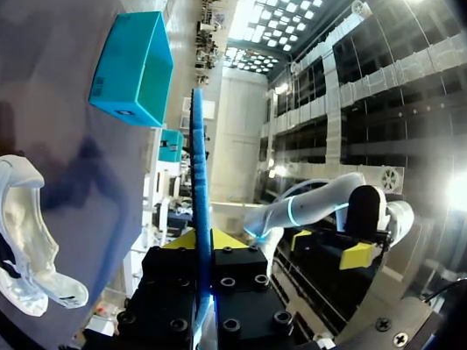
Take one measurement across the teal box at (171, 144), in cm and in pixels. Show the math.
True size ≈ 28.8 cm
Edges: (169, 162), (173, 130)
Apparent size = √((173 - 169)² + (162 - 130)²) = 32 px
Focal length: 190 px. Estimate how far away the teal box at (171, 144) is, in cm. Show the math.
Depth = focal length × true size / apparent size = 190 × 28.8 / 32 = 171.0 cm
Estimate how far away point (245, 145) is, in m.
7.470
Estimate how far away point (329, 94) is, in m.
4.397
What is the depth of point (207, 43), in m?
6.740
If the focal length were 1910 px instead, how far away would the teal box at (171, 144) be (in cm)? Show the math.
Depth = focal length × true size / apparent size = 1910 × 28.8 / 32 = 1719.0 cm
